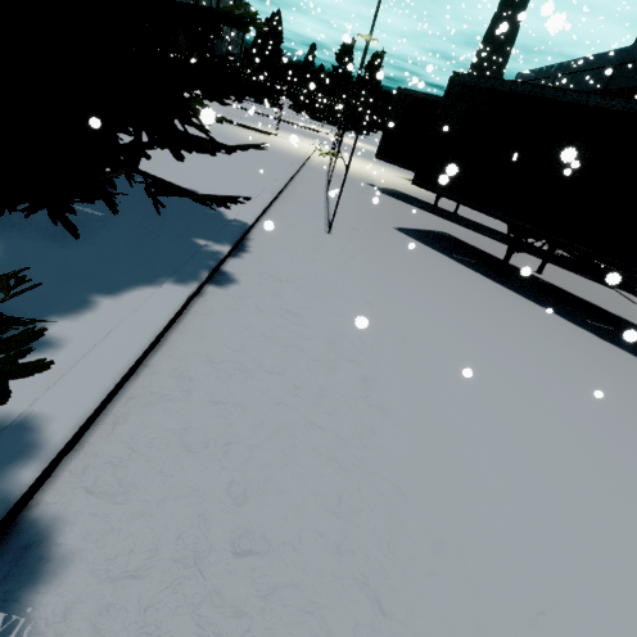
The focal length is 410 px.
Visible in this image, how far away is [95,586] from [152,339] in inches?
83.3

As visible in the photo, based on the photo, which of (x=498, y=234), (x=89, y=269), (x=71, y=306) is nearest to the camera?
(x=71, y=306)

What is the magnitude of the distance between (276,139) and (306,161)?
5732 mm

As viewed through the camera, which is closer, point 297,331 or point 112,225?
point 297,331

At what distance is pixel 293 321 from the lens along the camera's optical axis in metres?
5.21

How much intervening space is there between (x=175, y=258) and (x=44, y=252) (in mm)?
1474

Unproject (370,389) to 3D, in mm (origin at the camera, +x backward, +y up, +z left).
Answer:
(-4378, -757, -549)

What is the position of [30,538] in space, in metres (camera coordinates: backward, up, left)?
(-2.20, -1.19, 1.56)

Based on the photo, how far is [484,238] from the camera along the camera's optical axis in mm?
15224

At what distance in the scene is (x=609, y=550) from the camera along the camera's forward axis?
11.3 ft

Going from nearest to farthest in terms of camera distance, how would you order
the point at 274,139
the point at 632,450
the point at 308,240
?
the point at 632,450 → the point at 308,240 → the point at 274,139

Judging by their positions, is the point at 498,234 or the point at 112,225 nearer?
the point at 112,225

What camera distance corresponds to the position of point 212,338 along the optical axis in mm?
4362

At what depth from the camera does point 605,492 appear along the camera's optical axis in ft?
13.5

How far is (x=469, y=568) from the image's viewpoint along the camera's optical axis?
292 cm

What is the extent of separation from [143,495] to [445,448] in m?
2.74

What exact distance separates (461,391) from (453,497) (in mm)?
1817

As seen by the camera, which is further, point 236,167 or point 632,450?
point 236,167

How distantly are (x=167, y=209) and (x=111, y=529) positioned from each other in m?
6.01

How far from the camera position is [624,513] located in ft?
12.7

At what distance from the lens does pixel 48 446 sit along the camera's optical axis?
250 cm

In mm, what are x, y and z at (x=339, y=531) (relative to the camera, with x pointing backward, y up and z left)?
(-2772, -1438, -140)

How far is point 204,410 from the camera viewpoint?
340cm
